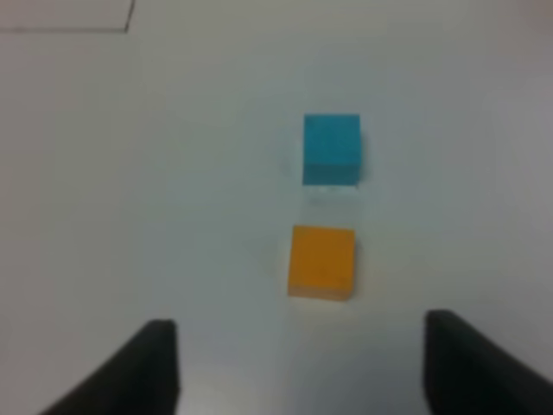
> will need to grip the orange block, how wide is it
Round it.
About 4 cm.
> Hey, how wide's the blue cube? Round it.
About 4 cm.
